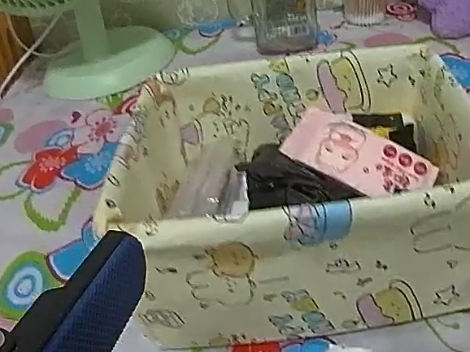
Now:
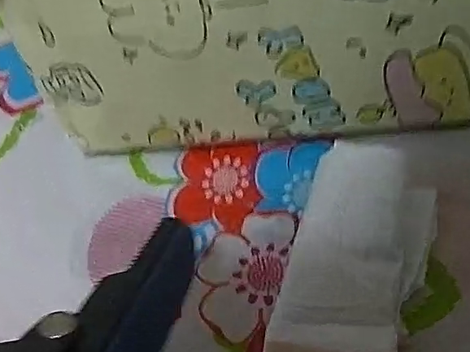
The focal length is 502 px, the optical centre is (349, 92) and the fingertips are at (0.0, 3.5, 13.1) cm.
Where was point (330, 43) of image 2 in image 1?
[324, 294]
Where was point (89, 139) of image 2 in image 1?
[165, 342]
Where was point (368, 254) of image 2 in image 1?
out of view
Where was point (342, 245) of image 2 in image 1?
out of view
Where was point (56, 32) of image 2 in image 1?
[156, 294]
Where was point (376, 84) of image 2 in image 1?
[352, 310]
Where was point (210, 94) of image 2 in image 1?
[251, 321]
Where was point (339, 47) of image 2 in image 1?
[329, 295]
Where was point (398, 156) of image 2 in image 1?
out of view
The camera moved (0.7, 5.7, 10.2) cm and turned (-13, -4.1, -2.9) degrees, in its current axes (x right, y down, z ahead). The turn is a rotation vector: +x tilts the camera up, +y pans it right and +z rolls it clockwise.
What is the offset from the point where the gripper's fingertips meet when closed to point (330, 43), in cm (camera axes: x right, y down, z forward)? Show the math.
In image 1: (324, 294)
Lens distortion: too large to triangulate
Depth by eye ≈ 14.1 cm
Right of the camera = (x - centre x) × depth / focal length = (330 - 349) × 14.1 / 502 = -0.5 cm
Down from the camera = (y - centre y) × depth / focal length = (43 - 92) × 14.1 / 502 = -1.4 cm
From the fingertips = (right, down, depth) - fingertips = (-0.5, -1.4, 14.1) - (0.0, 3.5, 13.1) = (-0.5, -4.9, 1.0) cm
If I closed now, would that point be between the fingertips? no
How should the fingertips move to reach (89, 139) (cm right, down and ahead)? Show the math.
In image 1: (165, 342)
Lens distortion: too large to triangulate
Depth by eye ≈ 16.2 cm
Right of the camera ≈ -9.3 cm
Down from the camera ≈ 1.7 cm
From the fingertips = (right, down, depth) - fingertips = (-9.3, 1.7, 16.2) - (0.0, 3.5, 13.1) = (-9.3, -1.8, 3.1) cm
If I closed now, would that point be between the fingertips? no
